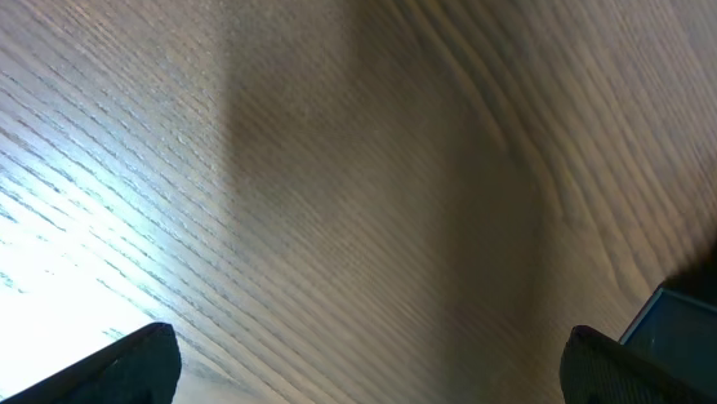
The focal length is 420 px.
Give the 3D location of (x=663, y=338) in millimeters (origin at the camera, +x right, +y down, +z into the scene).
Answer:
(200, 90, 268)

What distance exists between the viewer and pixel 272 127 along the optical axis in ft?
0.621

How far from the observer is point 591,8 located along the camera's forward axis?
231mm

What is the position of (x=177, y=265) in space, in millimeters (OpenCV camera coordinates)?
(-81, 28, 189)

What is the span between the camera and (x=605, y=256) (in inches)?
10.71

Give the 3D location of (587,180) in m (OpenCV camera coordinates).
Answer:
(0.141, -0.014, 0.254)

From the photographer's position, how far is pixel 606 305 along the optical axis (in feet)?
0.924

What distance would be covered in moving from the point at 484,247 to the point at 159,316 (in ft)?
0.561

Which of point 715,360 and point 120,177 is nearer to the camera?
point 120,177

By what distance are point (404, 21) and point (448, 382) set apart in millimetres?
204

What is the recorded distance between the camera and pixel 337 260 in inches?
8.35

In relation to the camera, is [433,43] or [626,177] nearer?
[433,43]

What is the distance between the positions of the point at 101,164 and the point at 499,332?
0.754 ft

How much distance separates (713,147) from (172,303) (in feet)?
1.172

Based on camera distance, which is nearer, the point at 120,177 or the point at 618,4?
the point at 120,177

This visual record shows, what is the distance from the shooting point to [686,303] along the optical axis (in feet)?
0.911

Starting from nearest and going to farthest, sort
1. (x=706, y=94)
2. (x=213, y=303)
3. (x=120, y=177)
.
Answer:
1. (x=120, y=177)
2. (x=213, y=303)
3. (x=706, y=94)

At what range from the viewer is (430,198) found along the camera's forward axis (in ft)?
0.728

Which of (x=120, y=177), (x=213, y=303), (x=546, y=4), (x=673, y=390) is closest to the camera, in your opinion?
(x=673, y=390)

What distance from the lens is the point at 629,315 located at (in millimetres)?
291

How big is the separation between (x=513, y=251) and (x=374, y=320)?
0.093 meters

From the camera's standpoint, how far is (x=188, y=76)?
6.88 inches
